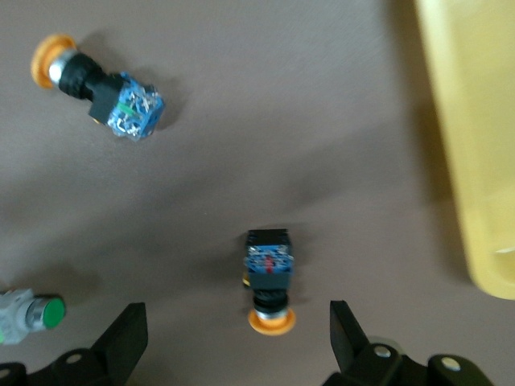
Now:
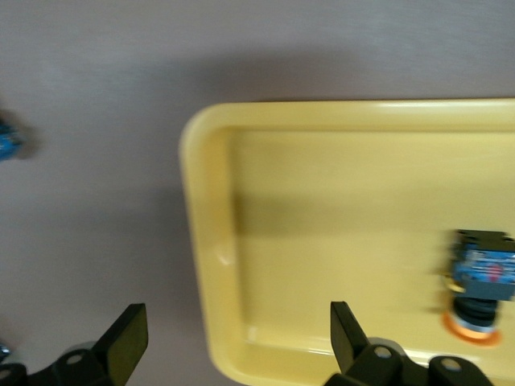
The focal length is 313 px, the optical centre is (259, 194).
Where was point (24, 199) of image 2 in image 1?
[179, 180]
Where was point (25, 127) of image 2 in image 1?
[173, 78]
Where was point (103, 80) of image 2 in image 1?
out of view
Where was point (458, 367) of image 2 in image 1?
on the gripper
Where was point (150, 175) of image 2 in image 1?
[343, 74]
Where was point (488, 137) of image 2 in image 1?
out of view
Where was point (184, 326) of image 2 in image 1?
[407, 266]
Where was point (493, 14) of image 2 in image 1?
out of view
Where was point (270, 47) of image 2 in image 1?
out of view
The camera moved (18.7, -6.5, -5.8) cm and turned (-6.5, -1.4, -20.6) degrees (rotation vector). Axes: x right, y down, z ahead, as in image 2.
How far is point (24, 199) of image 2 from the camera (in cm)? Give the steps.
Match in image 1: (179, 180)
Lens distortion: small
With the camera's turn undone = (179, 180) rotated by (6.5, 1.4, 20.6) degrees = (202, 119)
Shift in x = 202 - 24 = 178 px
Pixels from centre = 202 - 259 = -57 px
Depth = (focal length * move right - pixels from centre * move ahead) / shift = (313 * 18.7 - (-57) * (-5.8)) / 178 = (5853.1 - 330.6) / 178 = 5522.5 / 178 = 31.0 cm
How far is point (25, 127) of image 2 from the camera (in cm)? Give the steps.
Match in image 1: (173, 78)
Lens distortion: small
With the camera's turn undone = (173, 78) rotated by (6.5, 1.4, 20.6) degrees = (232, 14)
Shift in x = 232 - 25 = 207 px
Pixels from centre = 232 - 259 = -27 px
Depth = (focal length * move right - pixels from centre * move ahead) / shift = (313 * 18.7 - (-27) * (-5.8)) / 207 = (5853.1 - 156.6) / 207 = 5696.5 / 207 = 27.5 cm
